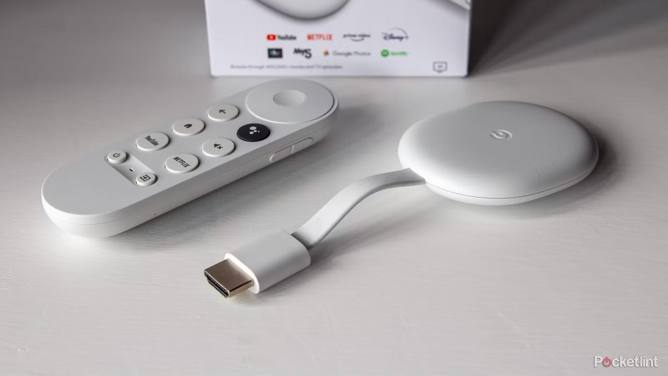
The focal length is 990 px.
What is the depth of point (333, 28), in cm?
39.6
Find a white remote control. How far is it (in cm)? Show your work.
Position in the image: (185, 157)
Endpoints: (47, 213), (336, 97)
Span in pixels = √((336 − 47)² + (213 − 97)²) = 311 px
Physical span ≈ 10.3 cm
Depth = focal length × physical span / span in pixels = 990 × 10.3 / 311 = 32.8 cm
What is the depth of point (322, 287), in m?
0.298
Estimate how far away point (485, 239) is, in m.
0.314
